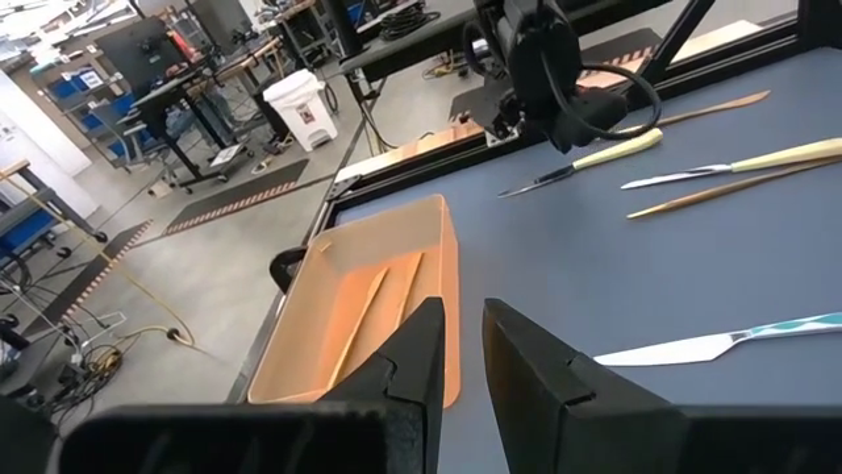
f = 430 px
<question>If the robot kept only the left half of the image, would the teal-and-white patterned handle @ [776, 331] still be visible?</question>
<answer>no</answer>
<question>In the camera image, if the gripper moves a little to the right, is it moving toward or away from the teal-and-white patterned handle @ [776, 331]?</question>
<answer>toward</answer>
